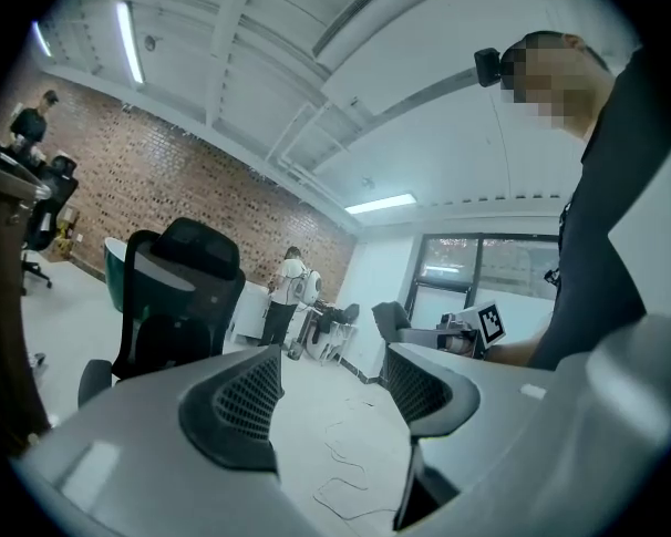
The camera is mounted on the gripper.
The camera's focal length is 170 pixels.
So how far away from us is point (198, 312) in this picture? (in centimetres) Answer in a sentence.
From where the picture was taken, point (198, 312) is about 58.9 centimetres away.
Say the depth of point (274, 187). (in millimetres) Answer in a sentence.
The z-distance from the camera to point (274, 187) is 2612 millimetres.
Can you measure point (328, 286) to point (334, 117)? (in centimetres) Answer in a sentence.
The distance from point (328, 286) to point (334, 117) is 284.7 centimetres.
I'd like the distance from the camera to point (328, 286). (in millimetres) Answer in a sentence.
The depth of point (328, 286) is 3447 millimetres.
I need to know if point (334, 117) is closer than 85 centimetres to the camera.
no
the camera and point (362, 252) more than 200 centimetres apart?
yes
